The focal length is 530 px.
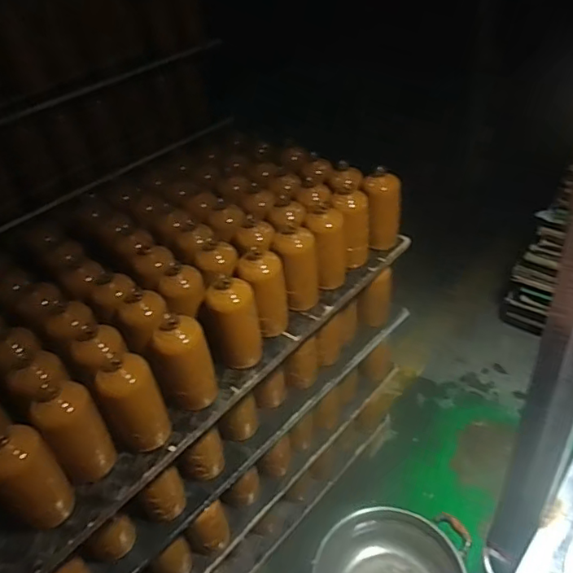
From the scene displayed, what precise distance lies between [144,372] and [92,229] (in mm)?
445

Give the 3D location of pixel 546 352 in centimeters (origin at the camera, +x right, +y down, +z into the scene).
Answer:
(27.5, 6.9, 55.7)

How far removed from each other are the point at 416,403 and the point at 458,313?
1.402 feet

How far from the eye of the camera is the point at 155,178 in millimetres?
1245

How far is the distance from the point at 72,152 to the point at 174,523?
81.8cm

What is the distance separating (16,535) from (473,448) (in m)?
1.19

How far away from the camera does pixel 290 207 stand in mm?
1088

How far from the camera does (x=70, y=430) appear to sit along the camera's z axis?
76.1 cm

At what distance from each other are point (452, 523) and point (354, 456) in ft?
1.10

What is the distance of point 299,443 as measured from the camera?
4.111 ft

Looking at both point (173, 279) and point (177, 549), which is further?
point (177, 549)

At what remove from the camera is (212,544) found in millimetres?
1097

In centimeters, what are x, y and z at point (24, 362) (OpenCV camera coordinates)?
(-38.8, 11.3, 77.9)

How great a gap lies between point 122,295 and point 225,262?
19.2cm

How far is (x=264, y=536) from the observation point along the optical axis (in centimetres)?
131.4

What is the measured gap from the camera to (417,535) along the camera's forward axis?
4.028ft

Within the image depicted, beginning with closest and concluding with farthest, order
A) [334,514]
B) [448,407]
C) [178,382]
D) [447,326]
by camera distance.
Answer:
[178,382] < [334,514] < [448,407] < [447,326]

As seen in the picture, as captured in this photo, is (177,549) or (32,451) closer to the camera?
(32,451)

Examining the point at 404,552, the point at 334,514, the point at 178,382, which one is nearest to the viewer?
the point at 178,382

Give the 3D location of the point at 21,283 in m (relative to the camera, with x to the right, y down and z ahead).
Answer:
(-0.478, -0.005, 0.951)

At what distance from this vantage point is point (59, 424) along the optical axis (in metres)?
0.75

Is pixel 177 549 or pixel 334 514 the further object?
pixel 334 514

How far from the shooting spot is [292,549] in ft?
4.67
